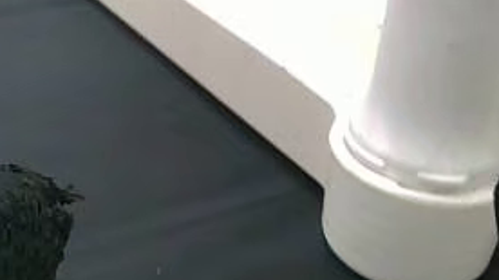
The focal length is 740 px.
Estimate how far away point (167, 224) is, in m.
0.233
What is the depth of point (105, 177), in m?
0.252
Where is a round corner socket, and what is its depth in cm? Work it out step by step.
Position in the image: (409, 239)
Edges: (326, 187), (490, 259)
Span in the image = sqrt((490 - 326)^2 + (259 - 187)^2) = 179 px
Real span ≈ 5.0 cm
Distance from the camera = focal length * real span / span in the image = 740 * 5.0 / 179 = 20.7 cm
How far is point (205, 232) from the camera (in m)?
0.231
